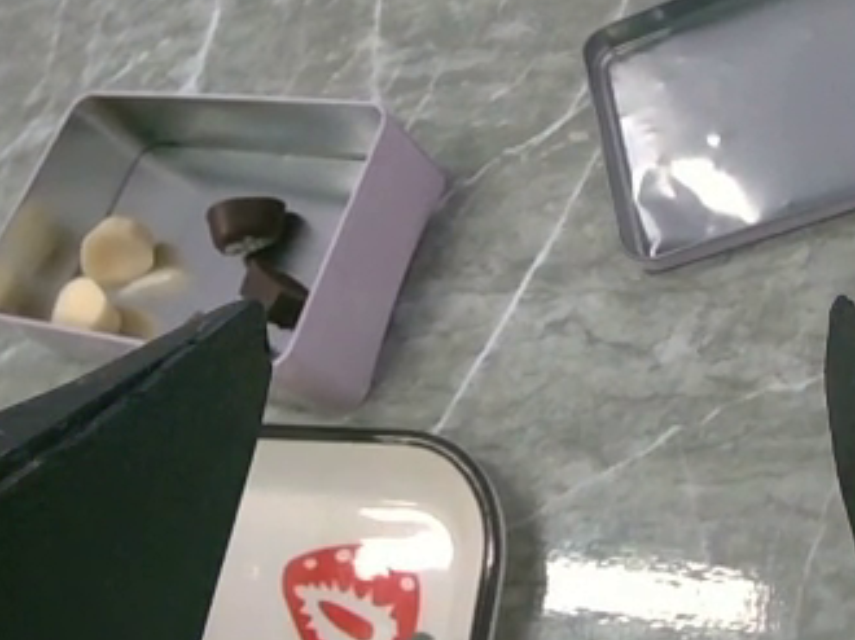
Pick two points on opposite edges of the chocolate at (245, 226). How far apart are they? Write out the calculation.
Actual size: about 3.5 cm
Edge pixels: (208, 226), (291, 226)
Size in the image = 291 - 208 = 83 px
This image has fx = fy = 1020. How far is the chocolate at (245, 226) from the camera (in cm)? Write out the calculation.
Depth = focal length * actual size / size in the image = 1020 * 3.5 / 83 = 43.0 cm
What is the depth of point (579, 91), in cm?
43.7
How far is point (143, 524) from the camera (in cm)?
10.8
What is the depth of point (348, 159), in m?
0.460
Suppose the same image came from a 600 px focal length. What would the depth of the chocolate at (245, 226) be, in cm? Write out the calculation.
Depth = focal length * actual size / size in the image = 600 * 3.5 / 83 = 25.3 cm
